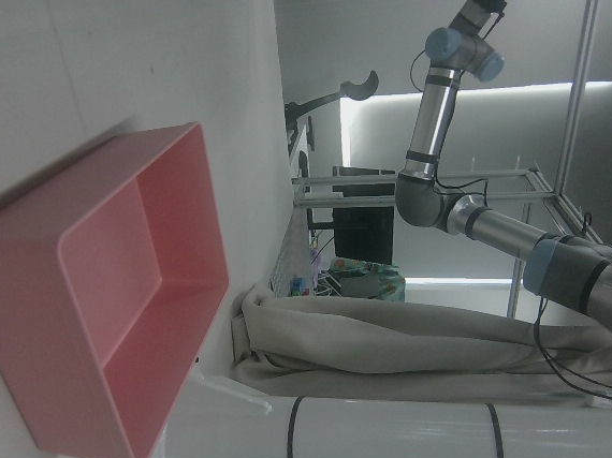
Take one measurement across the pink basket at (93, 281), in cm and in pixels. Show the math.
Actual span ≈ 25.3 cm
Edges: (62, 172), (174, 398)
Span in the image = √((174 - 62)² + (398 - 172)²) = 252 px
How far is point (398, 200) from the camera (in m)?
1.330
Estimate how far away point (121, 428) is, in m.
0.417
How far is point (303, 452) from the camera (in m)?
0.649
